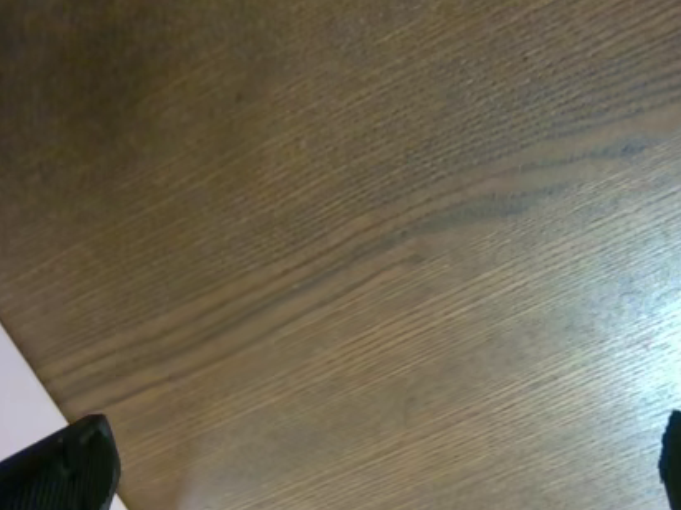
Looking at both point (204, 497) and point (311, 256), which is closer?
point (311, 256)

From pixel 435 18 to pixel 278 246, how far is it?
0.10 m

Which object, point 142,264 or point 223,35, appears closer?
point 223,35

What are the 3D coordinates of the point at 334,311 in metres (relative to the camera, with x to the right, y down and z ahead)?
(-0.002, 0.023, 0.223)

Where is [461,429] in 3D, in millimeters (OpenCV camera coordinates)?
(54, 77, 233)

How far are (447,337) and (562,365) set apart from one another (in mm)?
51

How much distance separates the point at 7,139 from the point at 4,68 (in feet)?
0.09

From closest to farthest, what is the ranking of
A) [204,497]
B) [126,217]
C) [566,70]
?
1. [566,70]
2. [126,217]
3. [204,497]

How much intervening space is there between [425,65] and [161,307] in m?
0.14

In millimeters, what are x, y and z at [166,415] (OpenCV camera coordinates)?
(-76, 70, 240)

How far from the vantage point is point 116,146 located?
21.2cm

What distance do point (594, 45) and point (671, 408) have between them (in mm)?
157

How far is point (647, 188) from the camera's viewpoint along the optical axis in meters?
0.20

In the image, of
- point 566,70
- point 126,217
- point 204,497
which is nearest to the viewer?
point 566,70

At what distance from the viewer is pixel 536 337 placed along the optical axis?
22.0 centimetres

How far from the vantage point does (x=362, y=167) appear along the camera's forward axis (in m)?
0.21

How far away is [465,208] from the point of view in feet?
0.69

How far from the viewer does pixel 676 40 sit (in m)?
0.19

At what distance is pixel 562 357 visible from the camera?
0.22 m

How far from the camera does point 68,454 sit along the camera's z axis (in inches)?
3.32

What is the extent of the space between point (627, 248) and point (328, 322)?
12.5 cm

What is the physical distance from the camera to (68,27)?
0.20 meters
